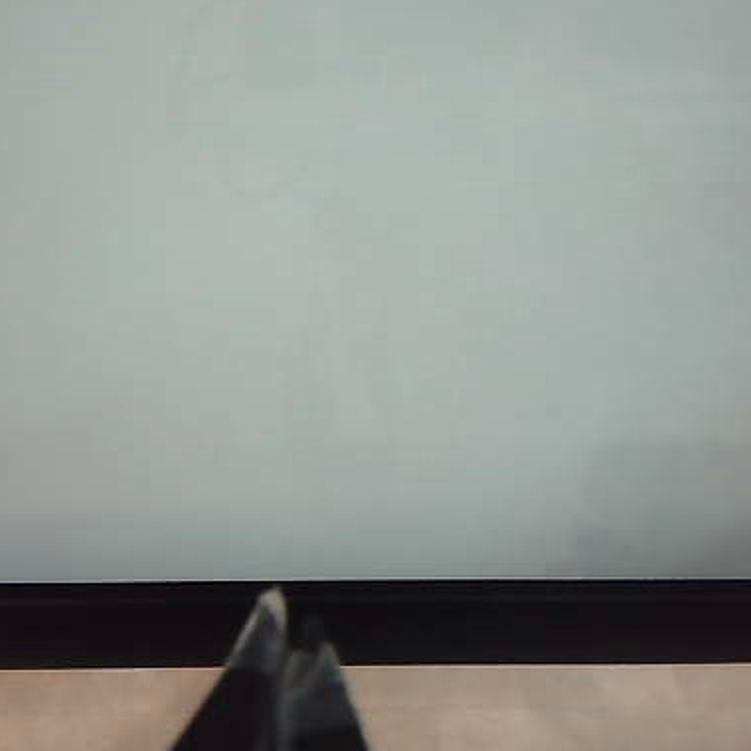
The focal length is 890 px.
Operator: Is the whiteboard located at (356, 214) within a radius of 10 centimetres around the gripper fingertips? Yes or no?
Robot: no
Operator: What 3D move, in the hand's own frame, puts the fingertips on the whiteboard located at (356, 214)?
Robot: left: 0.1 centimetres; down: 8.8 centimetres; forward: 31.4 centimetres
